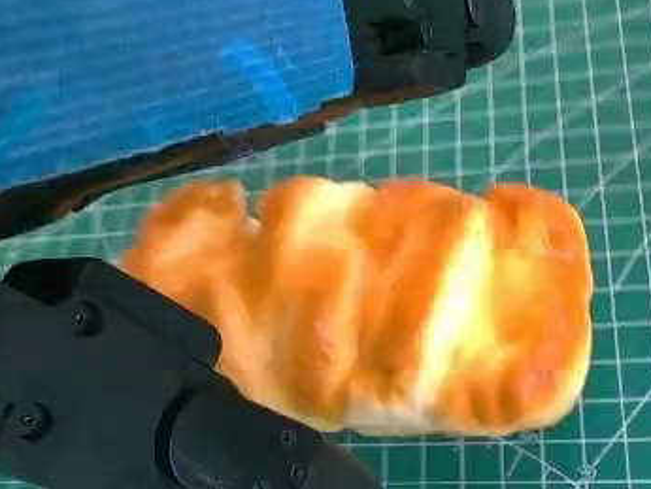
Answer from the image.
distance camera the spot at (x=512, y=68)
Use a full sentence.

The spot at (x=512, y=68) lies at roughly 228 mm from the camera.

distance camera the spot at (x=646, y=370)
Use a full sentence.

The spot at (x=646, y=370) lies at roughly 175 mm from the camera.

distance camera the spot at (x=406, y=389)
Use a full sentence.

The spot at (x=406, y=389) lies at roughly 153 mm from the camera.

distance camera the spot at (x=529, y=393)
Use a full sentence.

The spot at (x=529, y=393) lies at roughly 150 mm from the camera.

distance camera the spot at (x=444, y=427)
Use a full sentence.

The spot at (x=444, y=427) lies at roughly 158 mm from the camera.

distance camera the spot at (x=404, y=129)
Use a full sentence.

The spot at (x=404, y=129) lies at roughly 228 mm from the camera.

